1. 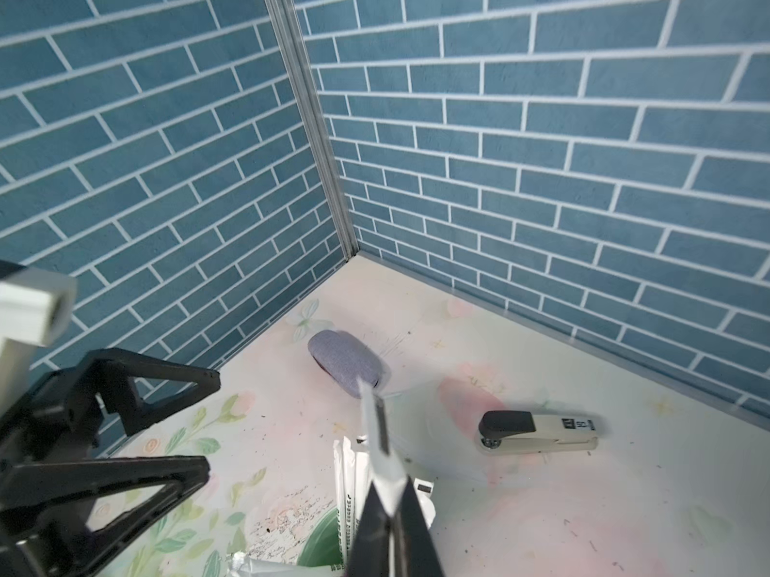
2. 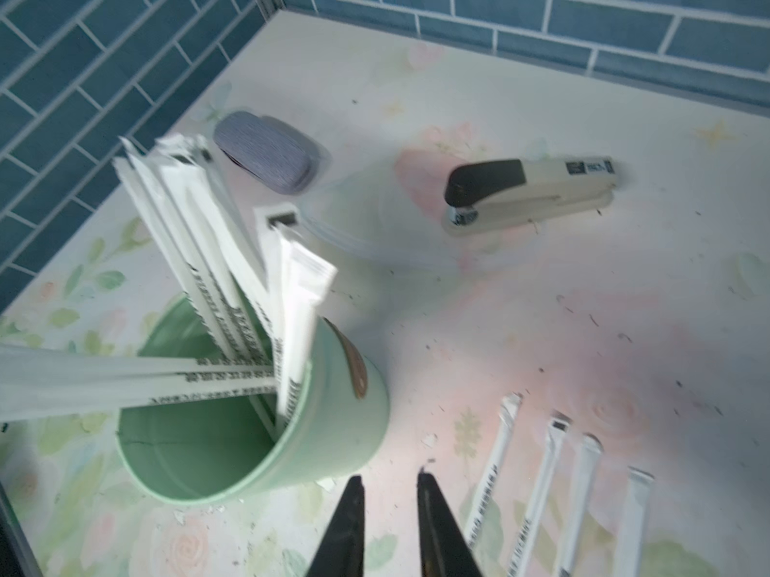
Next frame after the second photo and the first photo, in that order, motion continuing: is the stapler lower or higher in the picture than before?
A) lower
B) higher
A)
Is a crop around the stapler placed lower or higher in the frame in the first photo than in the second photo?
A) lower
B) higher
A)
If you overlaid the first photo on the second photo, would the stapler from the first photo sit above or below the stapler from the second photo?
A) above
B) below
B)
